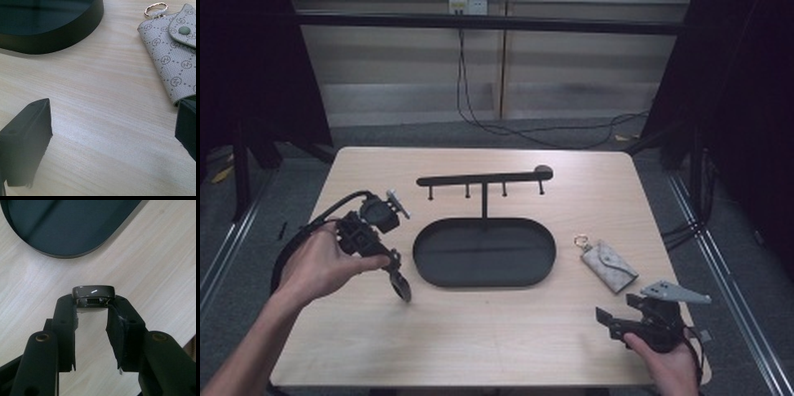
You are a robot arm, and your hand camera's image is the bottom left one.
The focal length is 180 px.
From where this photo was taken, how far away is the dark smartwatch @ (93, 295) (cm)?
10.4
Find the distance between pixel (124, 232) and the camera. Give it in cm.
24.3
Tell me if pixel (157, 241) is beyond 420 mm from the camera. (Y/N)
N
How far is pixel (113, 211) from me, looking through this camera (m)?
0.239
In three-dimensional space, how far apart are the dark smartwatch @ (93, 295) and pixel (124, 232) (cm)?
16.8
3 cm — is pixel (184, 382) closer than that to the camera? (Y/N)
N
